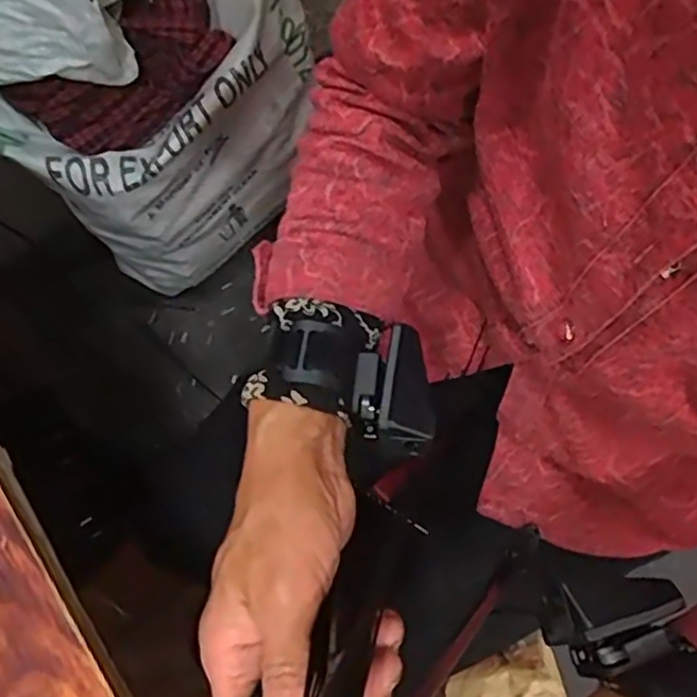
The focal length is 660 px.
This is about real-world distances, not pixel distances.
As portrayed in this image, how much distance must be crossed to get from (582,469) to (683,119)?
303 millimetres

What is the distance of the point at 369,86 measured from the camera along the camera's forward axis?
324 mm

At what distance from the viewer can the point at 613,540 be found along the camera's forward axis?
0.488 meters

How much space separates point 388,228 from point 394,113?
0.059m

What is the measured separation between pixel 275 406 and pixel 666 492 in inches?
12.39

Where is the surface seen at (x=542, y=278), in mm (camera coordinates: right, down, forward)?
(101, -36, 336)

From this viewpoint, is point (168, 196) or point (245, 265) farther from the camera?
point (245, 265)

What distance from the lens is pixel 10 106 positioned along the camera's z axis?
0.828m

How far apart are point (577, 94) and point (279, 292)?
16.7cm

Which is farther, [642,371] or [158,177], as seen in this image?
[158,177]

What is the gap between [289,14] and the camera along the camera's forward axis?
895 mm

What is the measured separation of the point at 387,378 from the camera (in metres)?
0.332

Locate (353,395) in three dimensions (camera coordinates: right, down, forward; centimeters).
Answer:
(0.3, 2.3, 33.0)

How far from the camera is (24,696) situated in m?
0.333

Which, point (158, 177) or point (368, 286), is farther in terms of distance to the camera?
point (158, 177)

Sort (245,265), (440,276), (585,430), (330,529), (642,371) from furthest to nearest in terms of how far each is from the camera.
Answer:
1. (245,265)
2. (440,276)
3. (585,430)
4. (642,371)
5. (330,529)

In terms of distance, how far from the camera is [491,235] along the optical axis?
1.261 feet

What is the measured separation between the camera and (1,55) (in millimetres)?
733

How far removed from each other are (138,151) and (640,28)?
76.5 cm

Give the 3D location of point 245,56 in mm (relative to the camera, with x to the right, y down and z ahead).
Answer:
(-128, -366, 817)

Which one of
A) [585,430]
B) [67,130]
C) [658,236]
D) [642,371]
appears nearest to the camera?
[658,236]

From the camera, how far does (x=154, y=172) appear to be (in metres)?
0.838

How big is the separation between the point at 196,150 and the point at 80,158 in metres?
0.145
